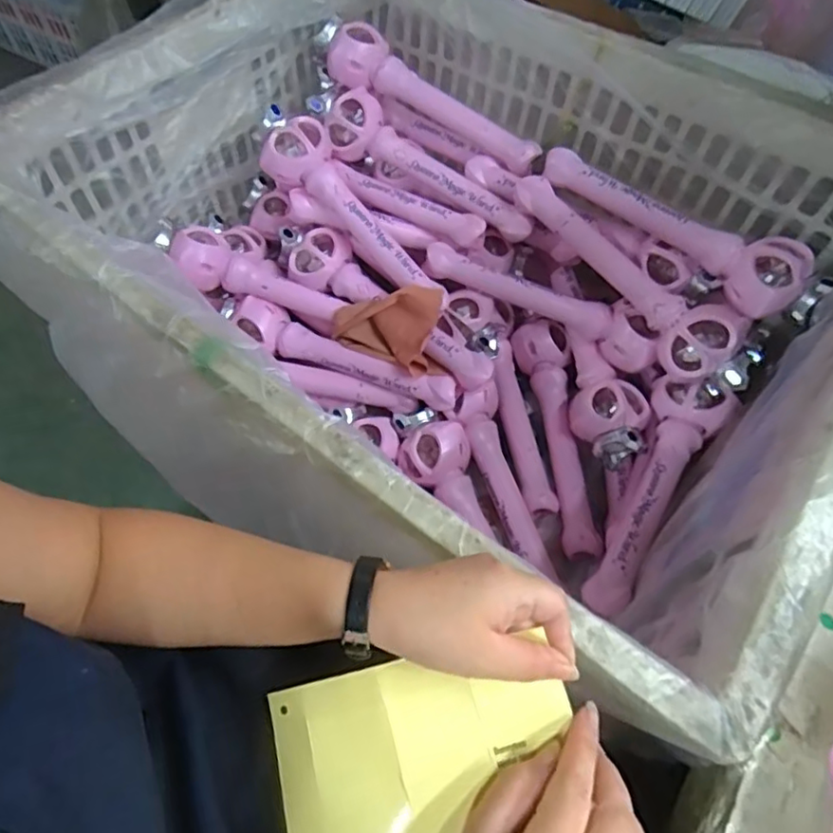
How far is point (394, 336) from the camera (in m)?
0.793
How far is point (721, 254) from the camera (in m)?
0.717
